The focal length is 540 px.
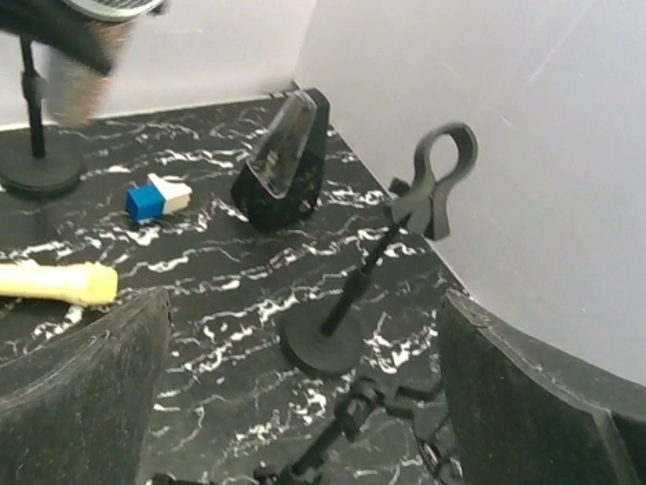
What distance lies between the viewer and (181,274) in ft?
2.237

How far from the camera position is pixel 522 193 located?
0.731 metres

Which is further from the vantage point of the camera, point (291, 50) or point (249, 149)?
point (291, 50)

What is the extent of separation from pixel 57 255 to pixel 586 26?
67.4 cm

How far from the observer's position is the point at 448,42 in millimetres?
763

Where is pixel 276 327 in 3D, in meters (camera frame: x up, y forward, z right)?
(-0.106, 0.681, -0.059)

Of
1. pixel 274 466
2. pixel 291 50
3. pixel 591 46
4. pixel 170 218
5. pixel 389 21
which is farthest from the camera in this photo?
pixel 291 50

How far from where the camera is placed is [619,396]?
7.8cm

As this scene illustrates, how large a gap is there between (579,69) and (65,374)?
68.3 cm

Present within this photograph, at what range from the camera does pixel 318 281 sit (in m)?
0.750

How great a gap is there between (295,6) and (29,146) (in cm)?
49.6

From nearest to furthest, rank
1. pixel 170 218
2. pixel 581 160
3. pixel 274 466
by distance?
pixel 274 466 → pixel 581 160 → pixel 170 218

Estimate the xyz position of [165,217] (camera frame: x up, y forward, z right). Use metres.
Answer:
(0.035, 0.733, -0.216)

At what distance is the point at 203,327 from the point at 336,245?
246mm

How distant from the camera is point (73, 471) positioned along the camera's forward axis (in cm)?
8.8

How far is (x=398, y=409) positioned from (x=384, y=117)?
0.670 m

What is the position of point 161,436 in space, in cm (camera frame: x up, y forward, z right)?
(-19.9, 55.1, -16.6)

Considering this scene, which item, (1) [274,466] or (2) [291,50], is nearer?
(1) [274,466]

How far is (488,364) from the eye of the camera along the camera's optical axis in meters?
0.107

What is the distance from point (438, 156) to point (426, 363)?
0.311 metres

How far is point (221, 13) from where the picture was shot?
2.791 feet

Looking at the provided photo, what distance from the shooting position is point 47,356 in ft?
0.313
